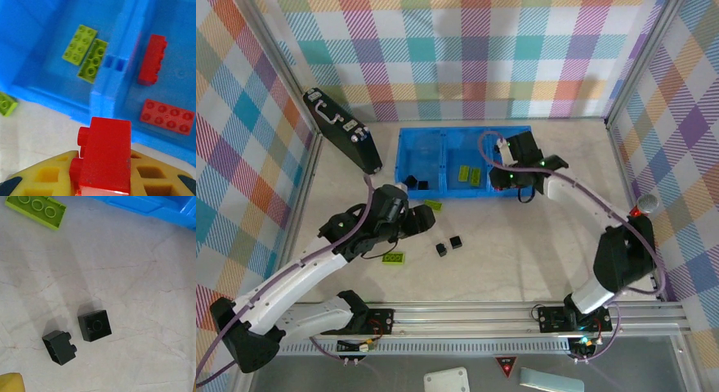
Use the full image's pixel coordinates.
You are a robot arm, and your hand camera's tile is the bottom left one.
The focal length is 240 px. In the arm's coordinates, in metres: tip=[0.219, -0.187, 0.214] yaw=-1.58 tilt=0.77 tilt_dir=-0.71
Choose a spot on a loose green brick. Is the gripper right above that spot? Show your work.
Loose green brick: at (36, 204)
Spot straight below the gripper: (11, 345)
Error right in the image ≈ 0.018 m
Error up in the image ≈ 0.160 m
Image right, in the arm's axes = (cos(yaw), sin(yaw)) = (cos(-1.58), sin(-1.58)) = (-0.009, -1.000)
Image up, in the arm's axes = (-sin(yaw), cos(yaw)) = (1.000, -0.009)
Move = error right * image right + error up * image up = 0.018 * (-0.009, -1.000) + 0.160 * (1.000, -0.009) = (0.160, -0.019) m
Goal = tip + move = (0.219, -0.187) + (0.160, -0.019) = (0.379, -0.206) m
Length of the move = sqrt(0.160^2 + (-0.019)^2) = 0.161 m
Lined up (within 0.02 m)? 0.161 >= 0.02, so no
